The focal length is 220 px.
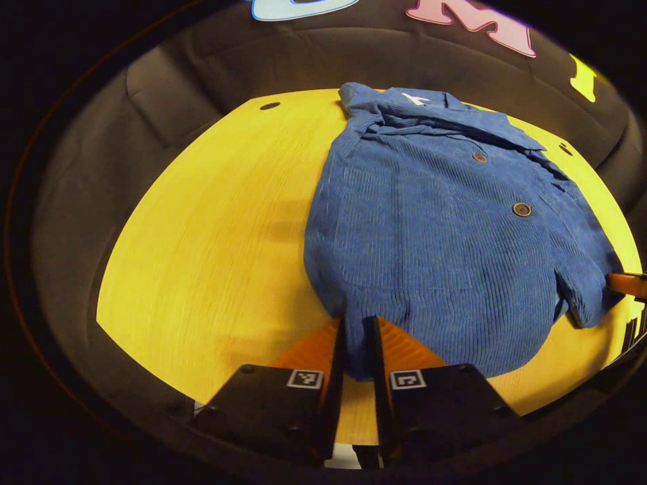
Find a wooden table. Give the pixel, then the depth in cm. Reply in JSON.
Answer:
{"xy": [209, 269], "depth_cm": 19.9}

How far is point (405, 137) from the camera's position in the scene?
0.256m

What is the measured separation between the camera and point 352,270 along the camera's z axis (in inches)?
6.44

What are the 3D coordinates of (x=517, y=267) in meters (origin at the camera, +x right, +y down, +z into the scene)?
(0.163, 0.024, 0.127)

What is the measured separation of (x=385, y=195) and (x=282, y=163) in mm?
154

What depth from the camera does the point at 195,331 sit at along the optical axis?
0.540ft

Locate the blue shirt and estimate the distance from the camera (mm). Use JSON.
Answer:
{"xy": [439, 236], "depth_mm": 169}

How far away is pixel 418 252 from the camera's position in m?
0.164

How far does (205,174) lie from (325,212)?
0.799 feet

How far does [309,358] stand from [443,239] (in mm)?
151

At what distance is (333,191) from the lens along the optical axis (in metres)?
0.211

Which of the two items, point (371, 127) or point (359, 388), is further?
point (371, 127)

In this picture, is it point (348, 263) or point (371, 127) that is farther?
point (371, 127)

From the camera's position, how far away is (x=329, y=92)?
0.433 metres

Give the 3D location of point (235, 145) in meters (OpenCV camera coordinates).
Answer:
(-0.168, -0.199, 0.335)

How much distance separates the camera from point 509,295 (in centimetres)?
11.8

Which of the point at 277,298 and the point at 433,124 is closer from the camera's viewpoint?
the point at 277,298

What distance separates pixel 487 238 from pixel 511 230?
0.032 metres

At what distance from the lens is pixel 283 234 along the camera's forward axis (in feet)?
0.676
